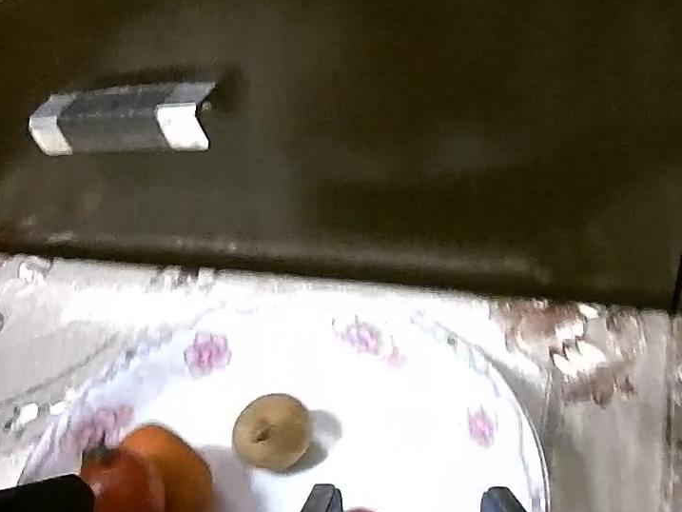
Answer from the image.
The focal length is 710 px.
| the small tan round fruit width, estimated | 2.7 cm |
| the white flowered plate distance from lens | 24.1 cm |
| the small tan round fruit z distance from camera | 23.5 cm |
